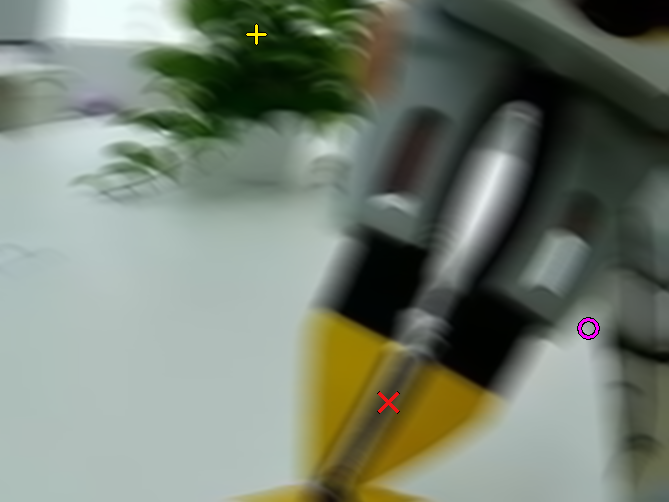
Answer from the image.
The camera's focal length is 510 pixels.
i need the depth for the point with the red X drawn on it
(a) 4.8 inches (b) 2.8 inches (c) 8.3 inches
(a) 4.8 inches
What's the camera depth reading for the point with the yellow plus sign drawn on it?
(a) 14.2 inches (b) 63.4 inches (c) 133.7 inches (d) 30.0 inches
(d) 30.0 inches
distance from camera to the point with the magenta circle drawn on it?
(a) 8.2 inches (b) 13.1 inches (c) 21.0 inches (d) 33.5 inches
(c) 21.0 inches
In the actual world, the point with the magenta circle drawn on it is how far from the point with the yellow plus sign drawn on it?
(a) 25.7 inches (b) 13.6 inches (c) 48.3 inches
(a) 25.7 inches
